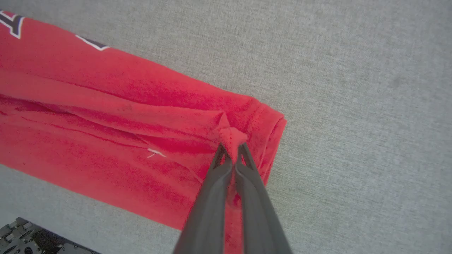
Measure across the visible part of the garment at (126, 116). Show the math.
True span: about 12.6 cm
Edge pixels: (96, 199), (147, 59)
Apparent span = sqrt((147 - 96)^2 + (199 - 59)^2) = 149 px
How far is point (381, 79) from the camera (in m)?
0.13
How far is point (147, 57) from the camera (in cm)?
14.3
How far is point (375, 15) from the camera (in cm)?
13.5
